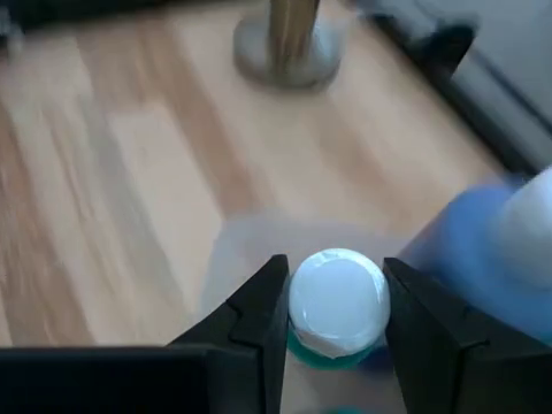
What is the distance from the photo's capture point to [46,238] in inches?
9.40

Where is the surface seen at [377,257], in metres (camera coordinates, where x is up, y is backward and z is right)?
(-0.034, -0.253, 0.070)

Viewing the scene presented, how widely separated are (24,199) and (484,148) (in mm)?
350

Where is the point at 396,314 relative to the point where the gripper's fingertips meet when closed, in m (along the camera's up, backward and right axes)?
(-0.006, 0.022, 0.010)

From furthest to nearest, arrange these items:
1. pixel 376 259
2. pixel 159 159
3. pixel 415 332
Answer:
1. pixel 159 159
2. pixel 376 259
3. pixel 415 332

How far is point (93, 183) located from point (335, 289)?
22.0cm

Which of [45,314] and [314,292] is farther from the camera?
[45,314]

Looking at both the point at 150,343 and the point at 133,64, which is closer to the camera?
the point at 150,343

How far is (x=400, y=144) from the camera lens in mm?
307

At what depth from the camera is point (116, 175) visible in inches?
10.46

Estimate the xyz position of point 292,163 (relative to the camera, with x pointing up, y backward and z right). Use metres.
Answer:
(0.033, -0.285, 0.013)

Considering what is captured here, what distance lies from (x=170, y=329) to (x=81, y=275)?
0.064 meters

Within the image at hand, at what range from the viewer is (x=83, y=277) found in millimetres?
229

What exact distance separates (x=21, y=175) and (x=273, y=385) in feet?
0.835

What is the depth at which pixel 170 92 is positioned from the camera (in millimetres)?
308

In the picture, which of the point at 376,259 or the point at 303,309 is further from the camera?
the point at 376,259

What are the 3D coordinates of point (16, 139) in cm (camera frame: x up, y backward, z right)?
(4.7, -27.2, -18.0)

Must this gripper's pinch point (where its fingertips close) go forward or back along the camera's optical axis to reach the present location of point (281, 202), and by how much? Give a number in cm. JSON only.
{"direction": "forward", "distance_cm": 16.0}

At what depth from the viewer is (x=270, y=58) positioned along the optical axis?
318 mm

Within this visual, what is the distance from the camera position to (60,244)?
23.8 centimetres

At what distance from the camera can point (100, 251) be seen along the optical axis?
0.238m

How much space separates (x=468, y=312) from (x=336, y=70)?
30.3 centimetres

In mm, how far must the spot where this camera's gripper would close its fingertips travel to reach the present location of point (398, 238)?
169

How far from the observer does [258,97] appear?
12.41 inches

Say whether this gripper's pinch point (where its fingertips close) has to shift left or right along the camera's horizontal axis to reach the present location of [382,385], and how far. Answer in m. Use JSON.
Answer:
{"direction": "right", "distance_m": 0.044}

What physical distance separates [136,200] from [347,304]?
0.662 feet

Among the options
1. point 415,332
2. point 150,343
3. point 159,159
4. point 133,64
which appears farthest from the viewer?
point 133,64
